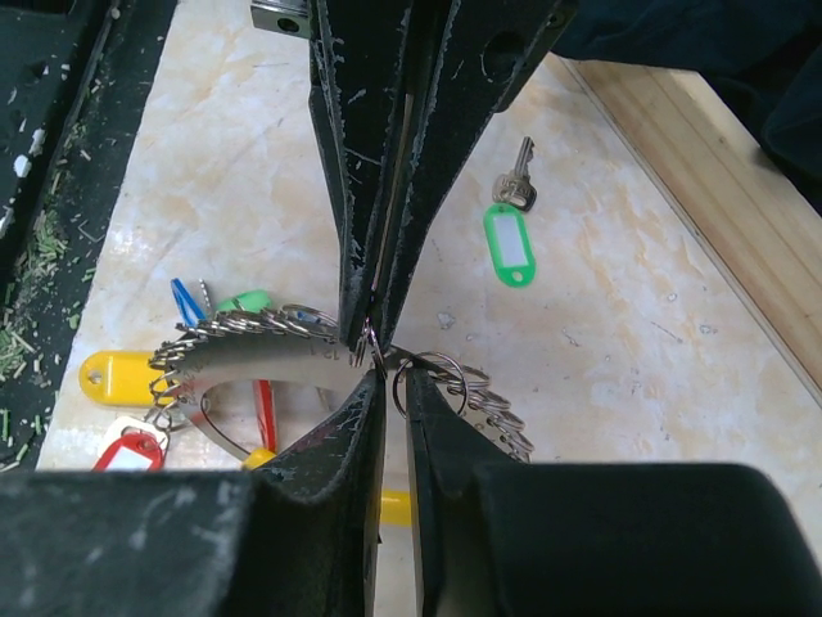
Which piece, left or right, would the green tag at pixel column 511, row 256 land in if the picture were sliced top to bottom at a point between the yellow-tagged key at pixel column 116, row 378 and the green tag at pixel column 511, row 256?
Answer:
right
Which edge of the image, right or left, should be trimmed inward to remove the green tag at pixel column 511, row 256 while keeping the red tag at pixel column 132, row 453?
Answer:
right
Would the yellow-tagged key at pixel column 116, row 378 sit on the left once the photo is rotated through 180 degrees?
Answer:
no
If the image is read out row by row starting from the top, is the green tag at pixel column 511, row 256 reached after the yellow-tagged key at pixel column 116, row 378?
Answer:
no
